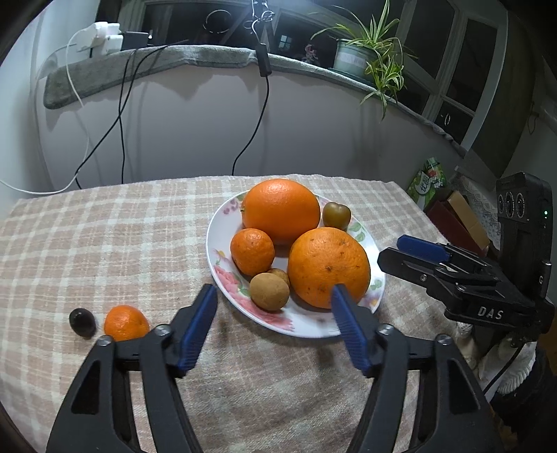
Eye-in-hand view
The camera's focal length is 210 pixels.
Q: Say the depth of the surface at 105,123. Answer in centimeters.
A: 27.6cm
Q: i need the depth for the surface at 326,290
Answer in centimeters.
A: 14.9cm
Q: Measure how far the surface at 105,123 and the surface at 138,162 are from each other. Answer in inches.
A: 4.6in
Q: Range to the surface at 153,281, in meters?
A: 0.166m
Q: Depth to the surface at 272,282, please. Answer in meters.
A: 0.146m
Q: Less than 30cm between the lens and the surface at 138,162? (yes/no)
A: No
